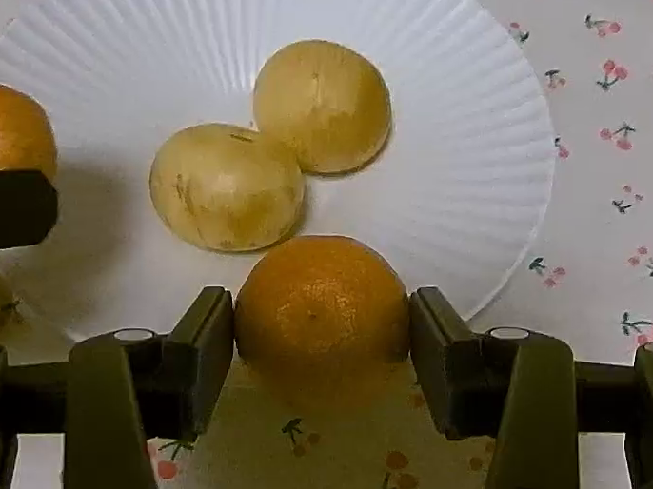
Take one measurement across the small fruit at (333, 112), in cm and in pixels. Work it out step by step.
Actual span ≈ 5.1 cm
Edge pixels: (271, 57), (378, 152)
Span in pixels = √((378 - 271)² + (152 - 57)²) = 143 px
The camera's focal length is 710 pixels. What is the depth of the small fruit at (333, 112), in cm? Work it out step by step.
Depth = focal length × actual span / span in pixels = 710 × 5.1 / 143 = 25.3 cm
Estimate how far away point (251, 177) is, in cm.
22.2
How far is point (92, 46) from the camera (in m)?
0.285
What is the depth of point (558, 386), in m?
0.080
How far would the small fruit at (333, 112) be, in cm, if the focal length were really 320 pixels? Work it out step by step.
Depth = focal length × actual span / span in pixels = 320 × 5.1 / 143 = 11.4 cm
